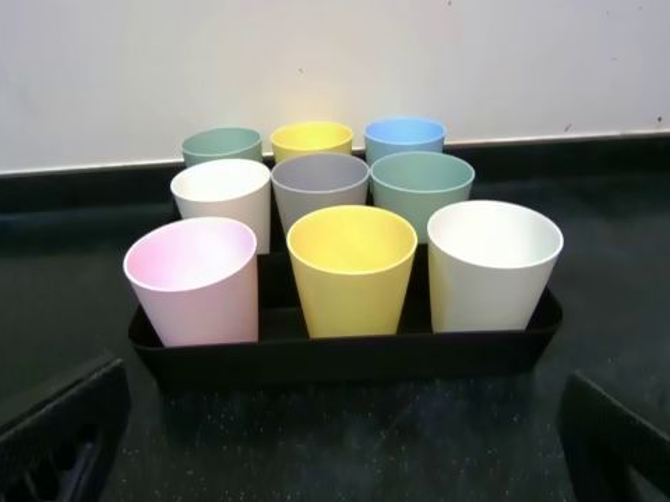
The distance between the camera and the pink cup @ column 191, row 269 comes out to thirty centimetres.
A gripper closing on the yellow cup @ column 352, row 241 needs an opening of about six centimetres.
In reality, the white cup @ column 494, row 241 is seven centimetres wide.
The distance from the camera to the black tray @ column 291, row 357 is twenty-seven centimetres.
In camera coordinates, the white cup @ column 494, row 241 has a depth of twenty-nine centimetres.
